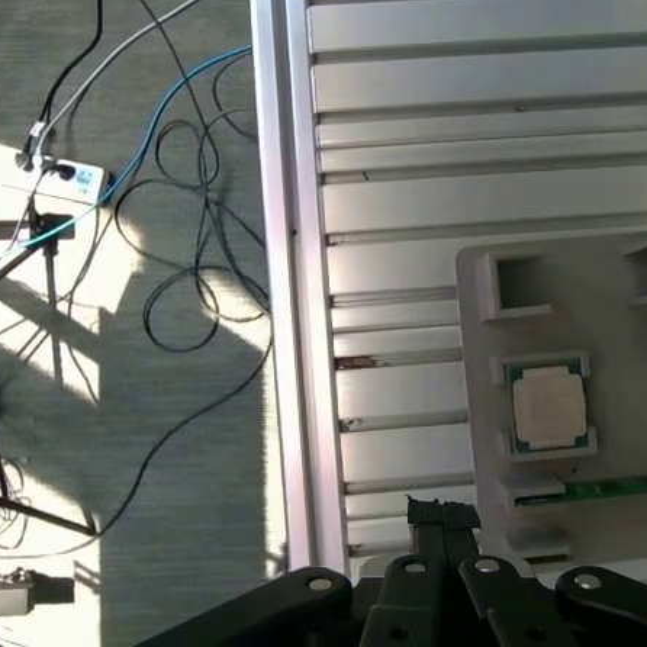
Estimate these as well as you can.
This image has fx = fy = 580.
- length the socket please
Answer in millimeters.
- 179 mm
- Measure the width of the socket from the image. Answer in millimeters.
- 77 mm
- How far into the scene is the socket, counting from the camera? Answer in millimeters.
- 1169 mm
